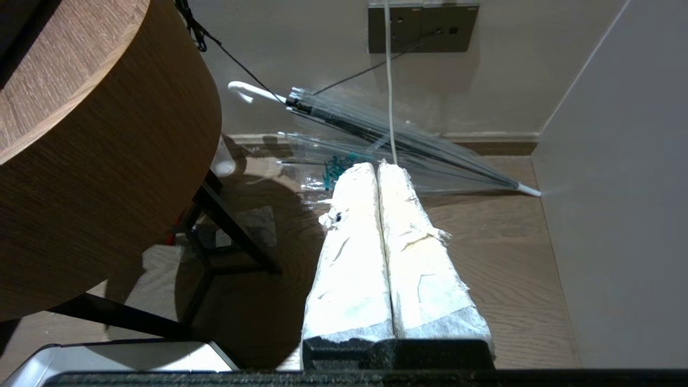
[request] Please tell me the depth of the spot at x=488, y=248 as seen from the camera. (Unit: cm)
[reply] Around 75.8 cm.
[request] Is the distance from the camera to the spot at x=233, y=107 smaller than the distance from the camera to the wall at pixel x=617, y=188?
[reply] Nope.
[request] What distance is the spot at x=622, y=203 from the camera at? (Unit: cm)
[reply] Around 53.3 cm.
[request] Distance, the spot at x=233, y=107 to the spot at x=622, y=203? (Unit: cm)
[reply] Around 74.7 cm.
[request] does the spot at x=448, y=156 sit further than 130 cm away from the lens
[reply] Nope.
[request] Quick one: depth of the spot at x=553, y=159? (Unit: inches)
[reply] Around 29.5 in.
